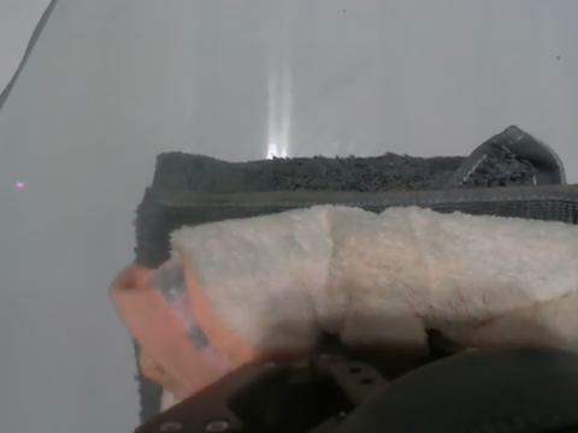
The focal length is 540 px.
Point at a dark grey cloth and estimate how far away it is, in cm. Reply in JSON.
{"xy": [505, 181], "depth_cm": 21.7}
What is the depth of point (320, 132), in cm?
26.5
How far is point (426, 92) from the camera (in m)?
0.268
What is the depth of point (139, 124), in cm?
26.5
